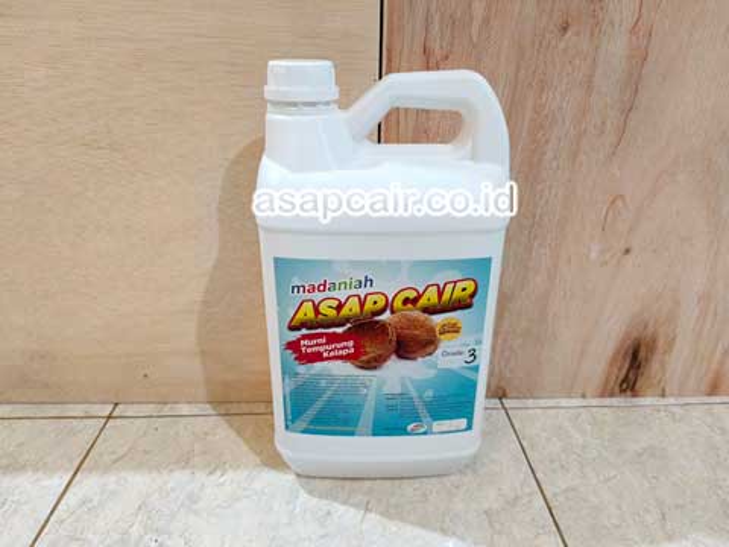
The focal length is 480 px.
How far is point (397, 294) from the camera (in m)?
0.329
